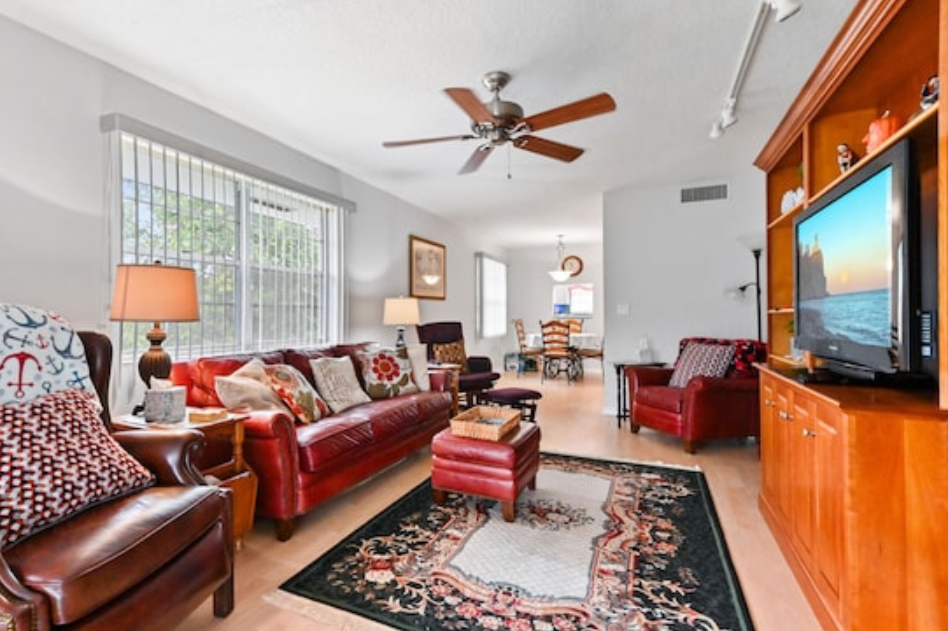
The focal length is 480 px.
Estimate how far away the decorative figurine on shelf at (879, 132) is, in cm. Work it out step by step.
Opposite edges: (864, 150), (899, 118)
Real size ≈ 17.4 cm
Size in pixels = √((899 − 864)² + (150 − 118)²) = 47 px
Distance from the camera = focal length × real size ÷ size in pixels = 480 × 17.4 ÷ 47 = 177.7 cm
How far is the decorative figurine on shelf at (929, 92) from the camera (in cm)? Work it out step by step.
Opposite edges: (931, 75), (929, 107)
Real size ≈ 10.1 cm
Size in pixels = √((931 − 929)² + (107 − 75)²) = 32 px
Distance from the camera = focal length × real size ÷ size in pixels = 480 × 10.1 ÷ 32 = 151.5 cm
